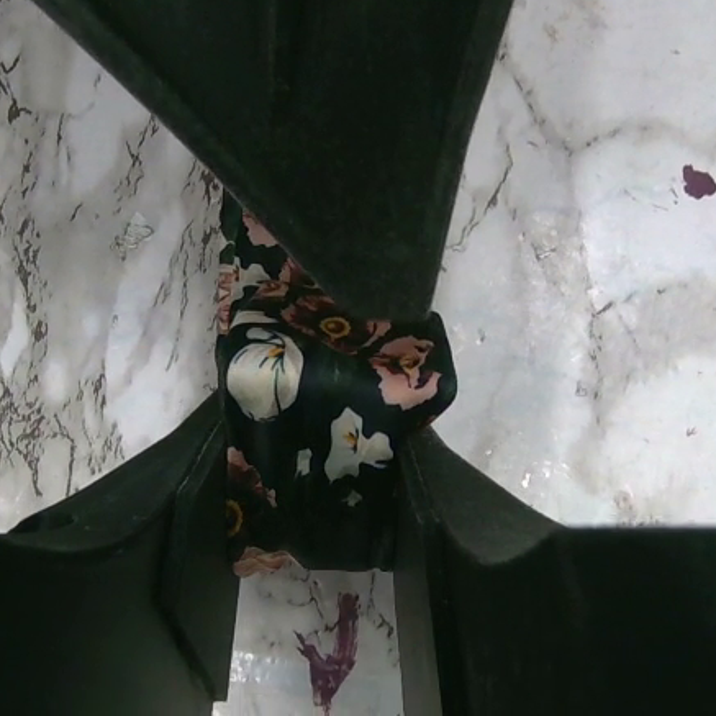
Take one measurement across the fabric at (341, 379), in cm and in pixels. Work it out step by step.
True size ≈ 3.9 cm
Edges: (220, 386), (454, 374)
Size in the image = √((454 - 220)² + (386 - 374)²) = 234 px
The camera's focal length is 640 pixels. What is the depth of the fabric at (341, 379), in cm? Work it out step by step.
Depth = focal length × true size / size in the image = 640 × 3.9 / 234 = 10.7 cm
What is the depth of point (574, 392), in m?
0.157
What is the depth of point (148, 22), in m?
0.066
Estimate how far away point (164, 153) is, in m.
0.157
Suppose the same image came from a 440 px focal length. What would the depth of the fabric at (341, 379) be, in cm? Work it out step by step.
Depth = focal length × true size / size in the image = 440 × 3.9 / 234 = 7.3 cm
